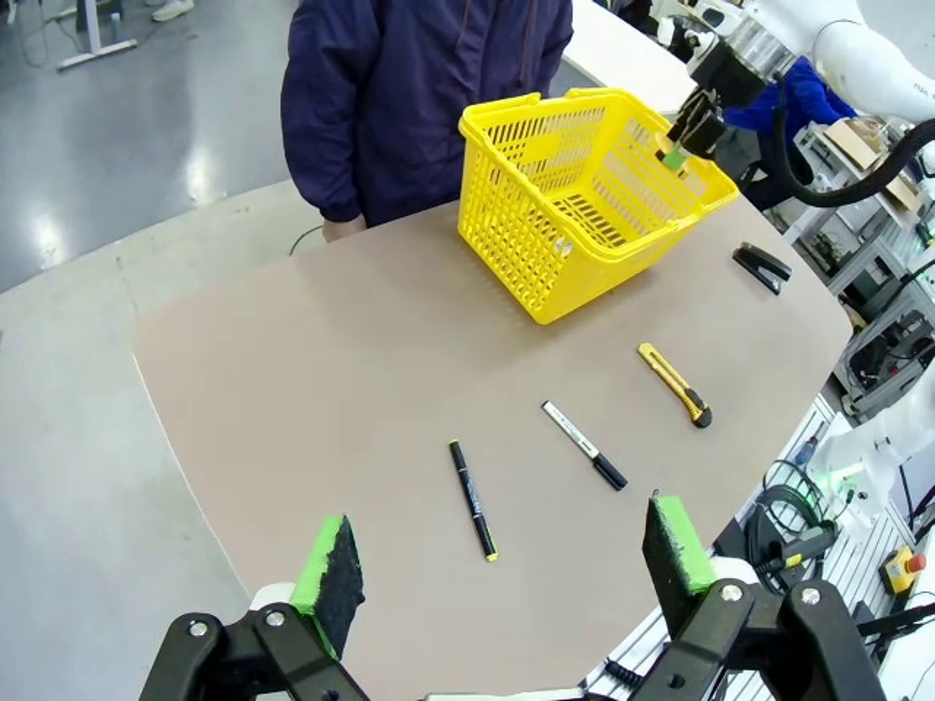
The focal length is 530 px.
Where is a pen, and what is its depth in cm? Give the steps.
Position in the image: (599, 460)
Endpoints: (545, 402), (623, 487)
Size in the image = √((623 − 545)² + (487 − 402)²) = 115 px
Physical size ≈ 13.8 cm
Depth = focal length × physical size ÷ size in the image = 530 × 13.8 ÷ 115 = 63.6 cm
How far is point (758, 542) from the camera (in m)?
0.751
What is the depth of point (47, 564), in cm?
100.7
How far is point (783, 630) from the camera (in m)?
0.083
